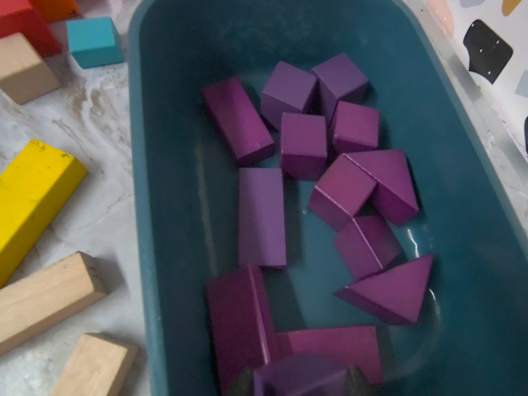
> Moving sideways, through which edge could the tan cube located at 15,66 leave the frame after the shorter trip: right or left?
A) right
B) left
B)
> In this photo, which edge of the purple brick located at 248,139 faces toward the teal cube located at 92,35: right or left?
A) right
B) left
B)
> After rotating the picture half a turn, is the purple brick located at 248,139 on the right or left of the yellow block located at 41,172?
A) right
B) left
B)
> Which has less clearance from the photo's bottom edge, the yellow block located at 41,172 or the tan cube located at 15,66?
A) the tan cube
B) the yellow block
B)
